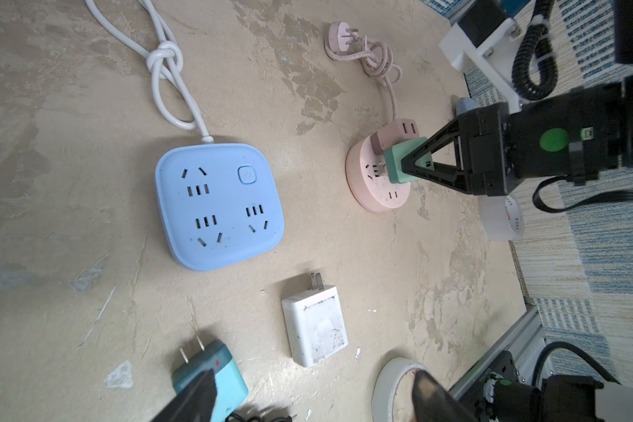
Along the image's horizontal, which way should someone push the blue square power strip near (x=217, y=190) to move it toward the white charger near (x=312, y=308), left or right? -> right
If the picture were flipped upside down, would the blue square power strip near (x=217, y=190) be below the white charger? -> yes
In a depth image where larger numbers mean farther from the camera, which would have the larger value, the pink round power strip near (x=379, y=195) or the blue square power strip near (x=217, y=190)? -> the pink round power strip
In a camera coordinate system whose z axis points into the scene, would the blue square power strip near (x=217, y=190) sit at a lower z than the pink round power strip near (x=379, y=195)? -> yes
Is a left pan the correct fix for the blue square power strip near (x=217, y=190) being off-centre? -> yes
